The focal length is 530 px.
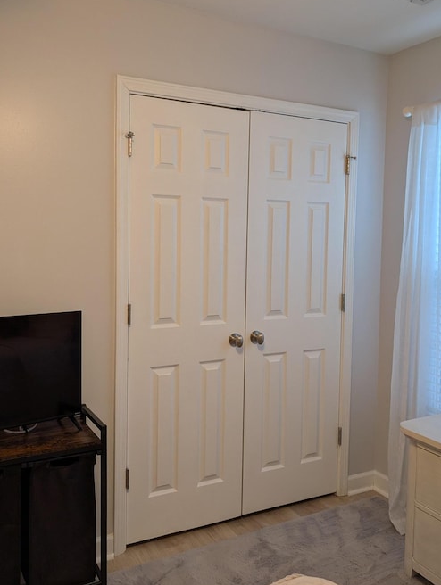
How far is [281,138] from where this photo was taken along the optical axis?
2808 millimetres

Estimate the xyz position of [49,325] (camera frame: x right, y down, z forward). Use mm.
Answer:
(-696, 131, 2201)

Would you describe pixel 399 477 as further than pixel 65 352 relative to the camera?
Yes

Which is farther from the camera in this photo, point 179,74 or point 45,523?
point 179,74

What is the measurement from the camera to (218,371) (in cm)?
277

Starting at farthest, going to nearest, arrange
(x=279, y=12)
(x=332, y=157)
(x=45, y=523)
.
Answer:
(x=332, y=157) > (x=279, y=12) > (x=45, y=523)

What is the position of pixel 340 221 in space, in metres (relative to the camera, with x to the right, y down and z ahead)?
(0.69, -0.41, 3.03)

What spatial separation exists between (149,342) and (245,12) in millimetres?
1658

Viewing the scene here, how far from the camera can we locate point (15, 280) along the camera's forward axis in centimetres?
227

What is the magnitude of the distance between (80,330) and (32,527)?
2.49ft

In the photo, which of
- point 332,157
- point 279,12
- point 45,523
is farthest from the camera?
point 332,157

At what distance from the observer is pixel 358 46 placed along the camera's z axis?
2.95 meters

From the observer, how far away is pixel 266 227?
281 centimetres

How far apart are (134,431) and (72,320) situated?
0.67 metres

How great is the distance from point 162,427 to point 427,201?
1761 mm

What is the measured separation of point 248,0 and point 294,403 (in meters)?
2.07

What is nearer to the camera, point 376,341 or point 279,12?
point 279,12

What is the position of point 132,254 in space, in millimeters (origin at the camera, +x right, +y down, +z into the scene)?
(-409, -178, 2490)

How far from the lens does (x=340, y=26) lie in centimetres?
265

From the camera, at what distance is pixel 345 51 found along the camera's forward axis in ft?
9.67

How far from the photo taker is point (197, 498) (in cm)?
279

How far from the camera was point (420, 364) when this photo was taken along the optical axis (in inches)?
111

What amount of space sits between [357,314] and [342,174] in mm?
830
